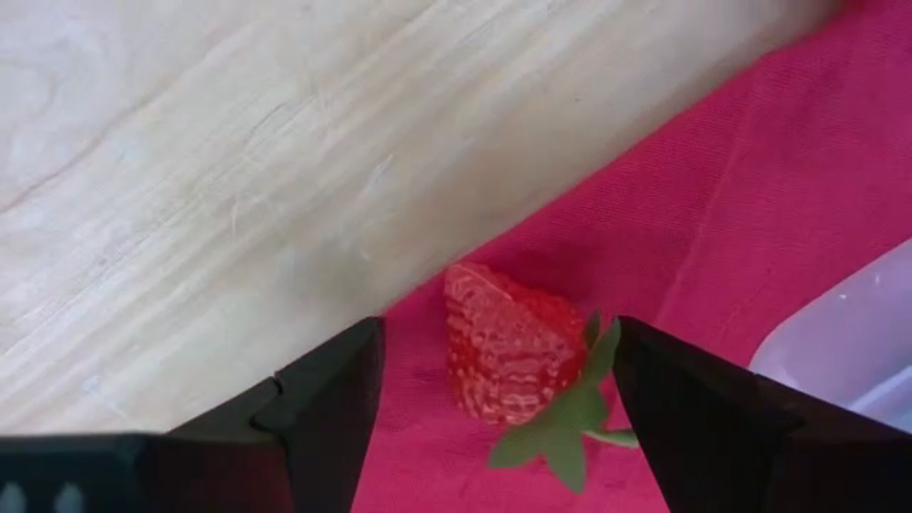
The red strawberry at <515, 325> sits 0.6 inches from the gripper's fingertips.
